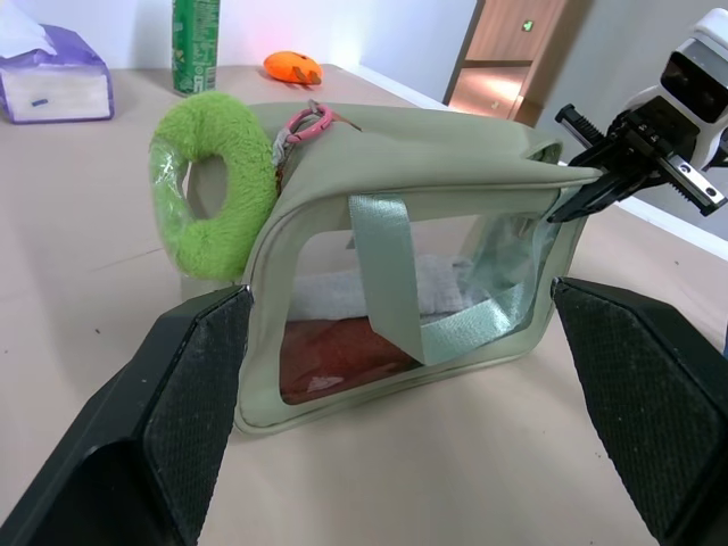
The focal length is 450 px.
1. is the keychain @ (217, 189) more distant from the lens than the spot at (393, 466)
no
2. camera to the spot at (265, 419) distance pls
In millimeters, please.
229
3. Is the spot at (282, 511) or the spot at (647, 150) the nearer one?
spot at (282, 511)
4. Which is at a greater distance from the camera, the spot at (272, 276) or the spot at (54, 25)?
spot at (54, 25)
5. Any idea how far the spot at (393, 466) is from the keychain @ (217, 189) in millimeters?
164
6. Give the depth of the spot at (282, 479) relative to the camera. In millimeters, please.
215
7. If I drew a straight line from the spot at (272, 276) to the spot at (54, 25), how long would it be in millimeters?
477
